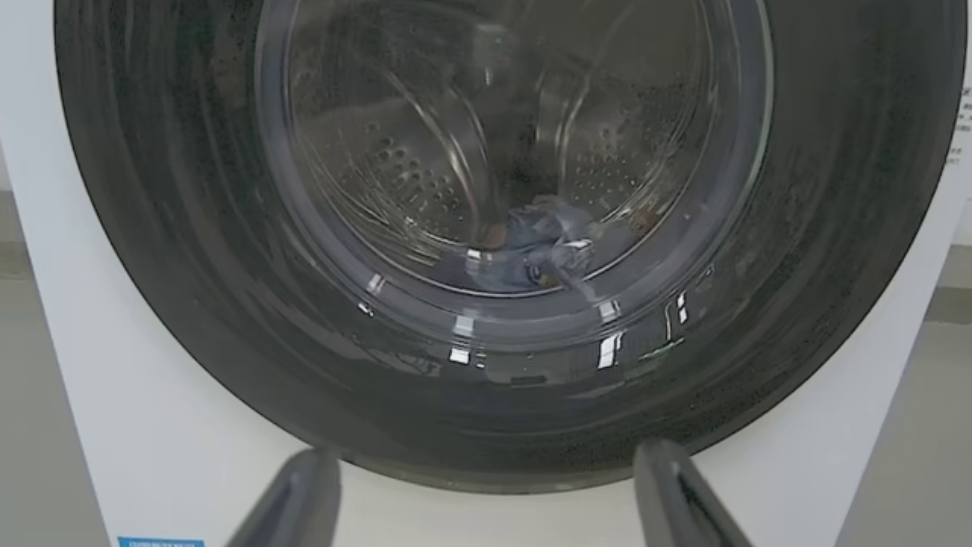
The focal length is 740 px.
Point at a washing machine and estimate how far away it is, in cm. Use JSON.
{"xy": [501, 88], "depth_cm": 43.4}
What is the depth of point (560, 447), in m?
0.468
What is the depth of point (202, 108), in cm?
38.3
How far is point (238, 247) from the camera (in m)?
0.416
